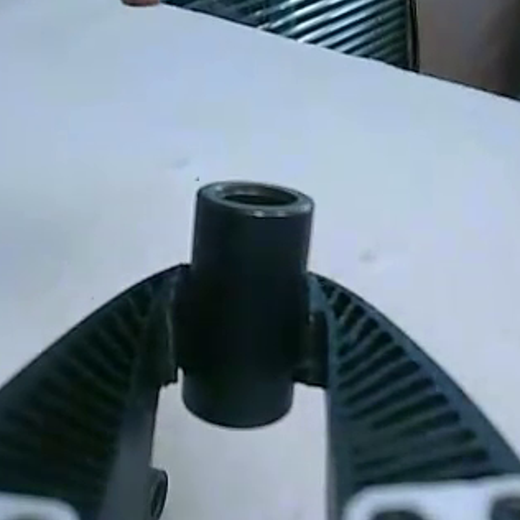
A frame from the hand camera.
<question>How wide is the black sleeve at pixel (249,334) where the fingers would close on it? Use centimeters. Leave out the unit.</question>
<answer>2.3</answer>
